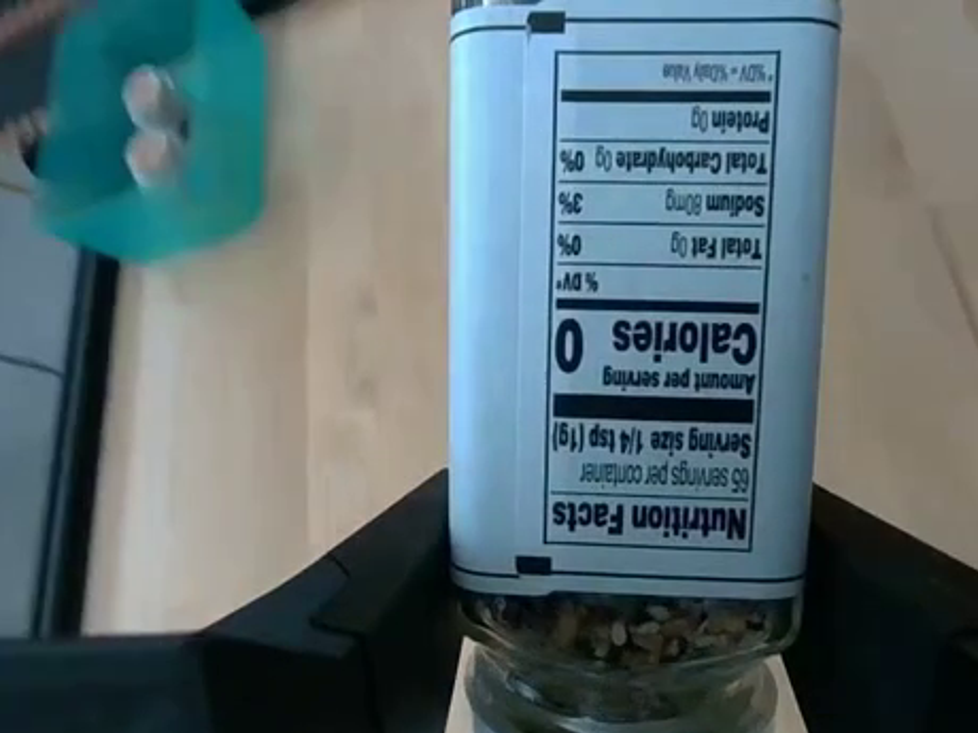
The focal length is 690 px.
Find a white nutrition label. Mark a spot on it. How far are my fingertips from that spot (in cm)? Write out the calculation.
Where the fingertips would meet: pixel (609, 509), depth ≈ 11.0 cm
White nutrition label: pixel (664, 115), depth ≈ 6.8 cm
Ahead = object depth − fingertip depth = 6.8 − 11.0 = -4.2 cm
Right of the fingertips ≈ 0.2 cm
Down from the fingertips ≈ -4.6 cm
Distance = √(ahead² + right² + down²) = √((-4.2)² + 0.2² + (-4.6)²) = 6.2 cm
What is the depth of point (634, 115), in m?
0.069
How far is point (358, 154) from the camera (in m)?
0.436
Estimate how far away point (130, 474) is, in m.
0.420
